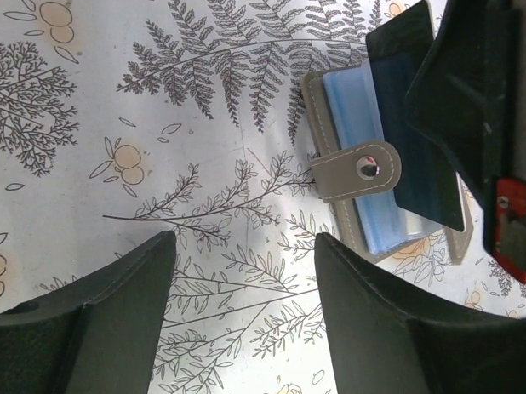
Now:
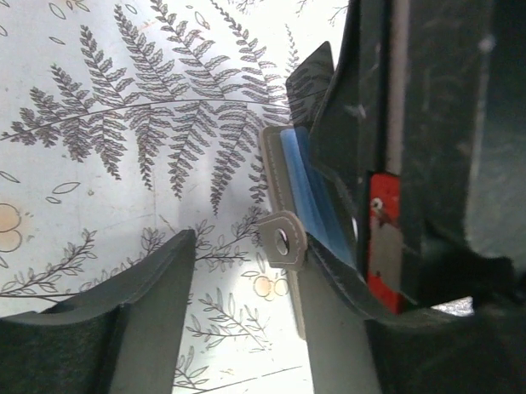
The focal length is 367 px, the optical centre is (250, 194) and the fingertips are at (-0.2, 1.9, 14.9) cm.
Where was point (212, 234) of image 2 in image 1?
[292, 163]
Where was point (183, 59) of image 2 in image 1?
[253, 3]
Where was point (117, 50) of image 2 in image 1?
[197, 1]
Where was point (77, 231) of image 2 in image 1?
[184, 164]
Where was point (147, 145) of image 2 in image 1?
[231, 86]
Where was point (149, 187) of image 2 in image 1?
[236, 124]
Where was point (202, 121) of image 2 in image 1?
[274, 61]
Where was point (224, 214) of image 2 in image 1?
[300, 144]
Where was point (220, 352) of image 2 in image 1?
[305, 263]
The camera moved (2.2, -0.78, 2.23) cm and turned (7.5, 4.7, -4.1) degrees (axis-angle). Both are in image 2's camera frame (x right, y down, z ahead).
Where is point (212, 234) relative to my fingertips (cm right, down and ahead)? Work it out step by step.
In image 1: (292, 163)
Lens distortion: small
With the camera's turn undone = (292, 163) rotated by (-7.5, -4.7, 4.1) degrees = (262, 213)
Disparity in x = 262 - 212 = 50 px
Pixels from centre = 262 - 250 = 12 px
Depth = (focal length · move right - pixels from centre · move ahead) / disparity = (367 · 2.2 - 12 · 2.23) / 50 = (807.4 - 26.76) / 50 = 780.64 / 50 = 15.6 cm
Right of the camera = (x - centre x) · depth / focal length = (212 - 250) · 15.6 / 367 = -1.6 cm
Down from the camera = (y - centre y) · depth / focal length = (234 - 194) · 15.6 / 367 = 1.7 cm
Offset = (right, down, depth) - fingertips = (-1.6, 1.7, 15.6) - (-0.2, 1.9, 14.9) = (-1.4, -0.2, 0.7) cm
Would the fingertips close on that exact spot? maybe
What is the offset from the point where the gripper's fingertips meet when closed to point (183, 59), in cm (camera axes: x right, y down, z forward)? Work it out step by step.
In image 1: (253, 3)
Lens distortion: small
With the camera's turn undone = (253, 3) rotated by (-7.5, -4.7, 4.1) degrees = (235, 60)
Disparity in x = 235 - 183 = 52 px
Pixels from centre = 235 - 250 = -15 px
Depth = (focal length · move right - pixels from centre · move ahead) / disparity = (367 · 2.2 - (-15) · 2.23) / 52 = (807.4 - (-33.45)) / 52 = 840.85 / 52 = 16.2 cm
Right of the camera = (x - centre x) · depth / focal length = (183 - 250) · 16.2 / 367 = -3.0 cm
Down from the camera = (y - centre y) · depth / focal length = (59 - 194) · 16.2 / 367 = -6.0 cm
Offset = (right, down, depth) - fingertips = (-3.0, -6.0, 16.2) - (-0.2, 1.9, 14.9) = (-2.8, -7.9, 1.3) cm
Would the fingertips close on that exact spot? no
